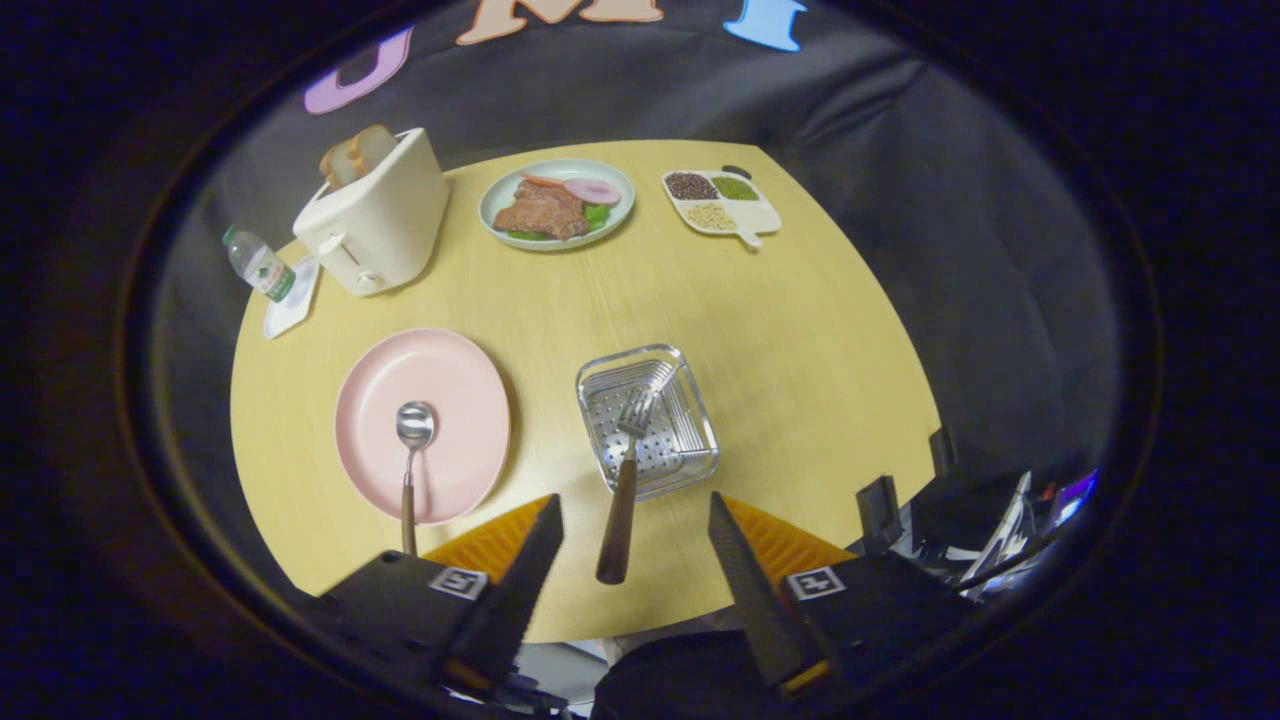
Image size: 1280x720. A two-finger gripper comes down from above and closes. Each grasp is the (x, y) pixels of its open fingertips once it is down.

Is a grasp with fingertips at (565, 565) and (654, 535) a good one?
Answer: Yes

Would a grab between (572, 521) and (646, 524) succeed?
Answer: No

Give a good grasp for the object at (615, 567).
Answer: [[574, 555], [647, 554]]

